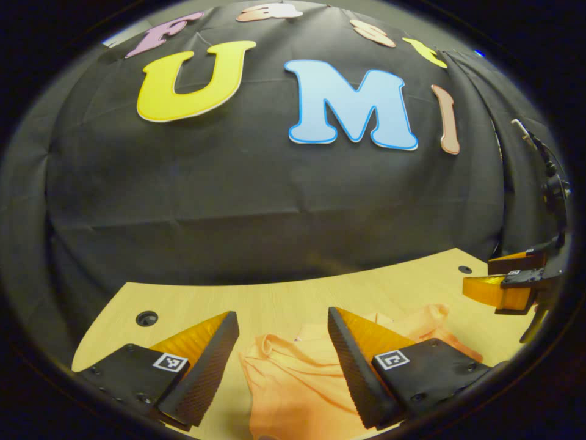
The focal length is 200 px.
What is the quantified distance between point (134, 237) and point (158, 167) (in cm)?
22.2

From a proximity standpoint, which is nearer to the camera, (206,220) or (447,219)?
(206,220)

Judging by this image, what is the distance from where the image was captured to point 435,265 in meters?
0.484

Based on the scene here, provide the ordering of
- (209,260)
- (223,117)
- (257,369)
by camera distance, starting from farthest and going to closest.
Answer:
(209,260) → (223,117) → (257,369)

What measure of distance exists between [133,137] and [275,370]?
629 millimetres

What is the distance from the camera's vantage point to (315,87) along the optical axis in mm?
358

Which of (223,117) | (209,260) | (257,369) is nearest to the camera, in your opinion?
(257,369)

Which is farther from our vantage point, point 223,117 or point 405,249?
point 405,249

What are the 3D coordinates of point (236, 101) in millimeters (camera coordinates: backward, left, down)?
(-347, 120, -301)

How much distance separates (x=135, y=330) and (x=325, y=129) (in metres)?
0.647

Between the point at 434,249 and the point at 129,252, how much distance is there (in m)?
1.005

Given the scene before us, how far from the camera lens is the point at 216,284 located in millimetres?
471

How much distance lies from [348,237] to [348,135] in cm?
29.0

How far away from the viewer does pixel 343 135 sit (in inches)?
16.27

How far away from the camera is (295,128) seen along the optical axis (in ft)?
1.274

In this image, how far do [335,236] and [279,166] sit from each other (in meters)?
0.238

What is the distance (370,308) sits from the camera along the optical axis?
14.00 inches

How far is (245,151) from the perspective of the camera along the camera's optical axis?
0.390m

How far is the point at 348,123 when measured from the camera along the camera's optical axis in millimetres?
399

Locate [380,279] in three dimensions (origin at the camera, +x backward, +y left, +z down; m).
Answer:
(-0.460, -0.235, 0.176)

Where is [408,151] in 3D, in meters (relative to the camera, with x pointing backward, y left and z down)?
(-0.454, -0.331, -0.221)

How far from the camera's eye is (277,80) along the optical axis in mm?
345
